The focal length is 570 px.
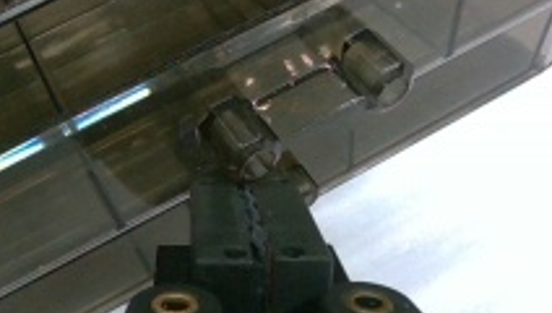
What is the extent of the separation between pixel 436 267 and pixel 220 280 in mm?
108

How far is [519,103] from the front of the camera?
0.671ft

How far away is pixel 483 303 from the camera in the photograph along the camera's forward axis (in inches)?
6.41

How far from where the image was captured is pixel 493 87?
7.85 inches

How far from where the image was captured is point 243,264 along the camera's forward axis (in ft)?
0.255

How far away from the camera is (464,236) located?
17.5 cm

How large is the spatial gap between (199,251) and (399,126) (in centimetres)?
11.5

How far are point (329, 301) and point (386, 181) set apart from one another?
117 mm

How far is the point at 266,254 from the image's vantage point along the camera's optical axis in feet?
0.263

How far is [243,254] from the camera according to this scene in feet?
0.263

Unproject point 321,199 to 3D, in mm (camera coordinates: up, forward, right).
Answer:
(-14, 186, 14)

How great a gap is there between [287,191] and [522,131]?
12.5 cm

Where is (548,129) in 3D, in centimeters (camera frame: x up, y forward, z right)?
(0.8, 19.7, 8.5)

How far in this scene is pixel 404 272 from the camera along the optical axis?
169 millimetres

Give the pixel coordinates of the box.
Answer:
[24, 79]
